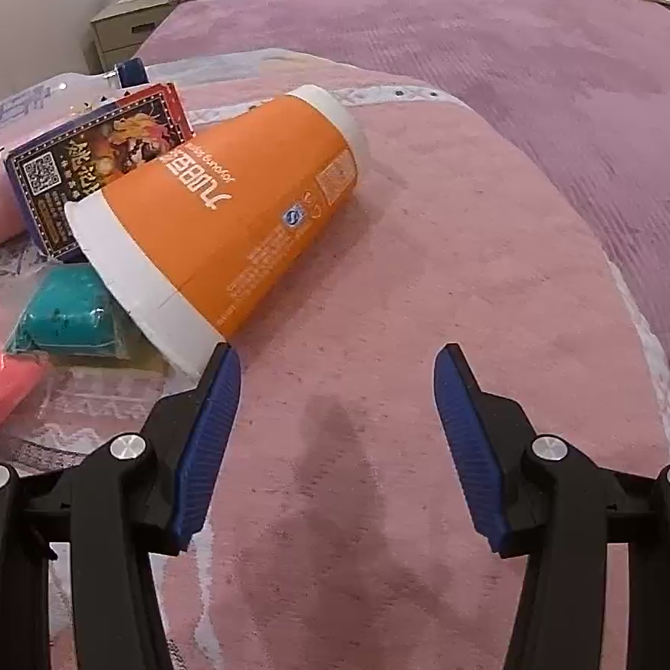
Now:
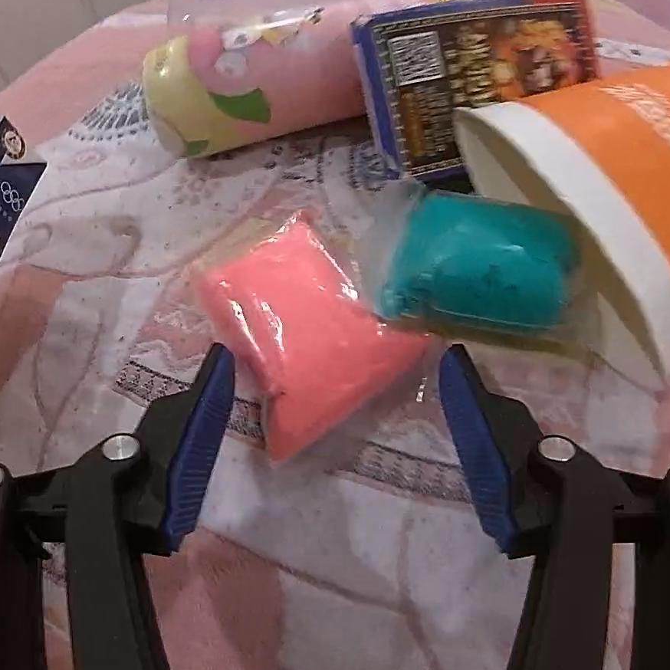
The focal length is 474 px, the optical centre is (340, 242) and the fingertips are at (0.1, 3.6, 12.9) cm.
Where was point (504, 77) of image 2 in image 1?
[106, 169]
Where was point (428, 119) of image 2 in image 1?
[57, 215]
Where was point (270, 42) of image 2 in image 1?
out of view
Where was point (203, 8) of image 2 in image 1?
out of view
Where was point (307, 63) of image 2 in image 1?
out of view
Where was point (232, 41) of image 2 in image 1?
out of view
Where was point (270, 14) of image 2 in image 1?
out of view
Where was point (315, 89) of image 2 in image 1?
[0, 208]
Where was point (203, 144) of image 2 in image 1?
out of view
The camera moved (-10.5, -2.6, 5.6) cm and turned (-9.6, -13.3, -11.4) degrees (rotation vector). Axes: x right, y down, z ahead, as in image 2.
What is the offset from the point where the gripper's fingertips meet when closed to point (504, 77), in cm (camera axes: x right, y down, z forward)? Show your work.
In image 1: (106, 169)
Lens distortion: too large to triangulate
Depth ≈ 15.0 cm
Right of the camera ≈ 5.7 cm
Down from the camera ≈ -5.7 cm
Offset = (right, down, depth) - fingertips = (5.7, -5.7, 15.0) - (0.1, 3.6, 12.9) = (5.6, -9.3, 2.1) cm
If I closed now, would that point be between the fingertips? no
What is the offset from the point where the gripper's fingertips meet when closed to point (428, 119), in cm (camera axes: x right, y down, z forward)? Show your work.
In image 1: (57, 215)
Lens distortion: too large to triangulate
Depth ≈ 15.2 cm
Right of the camera ≈ 2.9 cm
Down from the camera ≈ -4.1 cm
Offset = (right, down, depth) - fingertips = (2.9, -4.1, 15.2) - (0.1, 3.6, 12.9) = (2.8, -7.7, 2.3) cm
If I closed now, would that point be between the fingertips? no
